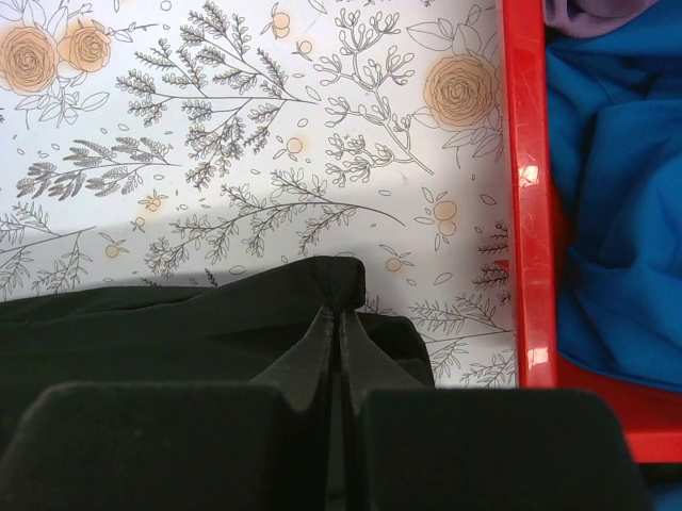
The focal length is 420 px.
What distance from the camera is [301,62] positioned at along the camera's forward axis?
0.236m

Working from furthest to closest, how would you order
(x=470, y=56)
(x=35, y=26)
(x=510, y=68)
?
(x=35, y=26) → (x=470, y=56) → (x=510, y=68)

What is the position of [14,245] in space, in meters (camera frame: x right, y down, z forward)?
(-0.214, -0.010, 0.271)

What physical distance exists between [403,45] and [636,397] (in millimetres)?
211

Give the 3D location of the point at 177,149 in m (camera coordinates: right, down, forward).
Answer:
(-0.098, -0.067, 0.250)

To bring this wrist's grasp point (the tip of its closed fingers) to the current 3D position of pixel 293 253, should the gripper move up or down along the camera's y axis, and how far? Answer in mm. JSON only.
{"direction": "up", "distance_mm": 23}

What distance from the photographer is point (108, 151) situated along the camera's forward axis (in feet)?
0.839

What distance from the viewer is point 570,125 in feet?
0.657

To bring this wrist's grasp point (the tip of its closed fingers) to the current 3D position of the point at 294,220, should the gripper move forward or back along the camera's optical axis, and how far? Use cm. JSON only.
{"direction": "forward", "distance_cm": 9.8}

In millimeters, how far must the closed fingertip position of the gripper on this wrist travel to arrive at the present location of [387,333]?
100

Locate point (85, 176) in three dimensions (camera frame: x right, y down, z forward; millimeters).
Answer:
(-160, -53, 259)

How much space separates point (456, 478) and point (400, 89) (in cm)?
23.1

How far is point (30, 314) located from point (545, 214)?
12.41 inches

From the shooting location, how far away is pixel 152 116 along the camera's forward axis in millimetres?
250

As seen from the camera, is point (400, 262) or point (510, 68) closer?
point (510, 68)

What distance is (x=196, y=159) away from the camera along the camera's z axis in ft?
0.819

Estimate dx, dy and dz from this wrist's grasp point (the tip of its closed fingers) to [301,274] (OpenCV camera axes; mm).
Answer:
(-22, -11, 93)

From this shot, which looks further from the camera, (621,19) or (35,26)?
(35,26)

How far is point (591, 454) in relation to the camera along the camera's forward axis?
0.101 ft

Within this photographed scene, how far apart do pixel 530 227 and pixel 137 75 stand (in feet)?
0.768

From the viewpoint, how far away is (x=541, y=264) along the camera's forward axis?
0.159m

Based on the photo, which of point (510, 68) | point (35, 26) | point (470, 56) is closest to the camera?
point (510, 68)

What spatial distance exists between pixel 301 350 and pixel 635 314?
0.130 m

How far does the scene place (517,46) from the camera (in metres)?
0.151

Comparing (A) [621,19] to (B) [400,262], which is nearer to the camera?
(A) [621,19]

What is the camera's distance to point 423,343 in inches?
9.71

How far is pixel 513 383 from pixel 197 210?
0.704 feet
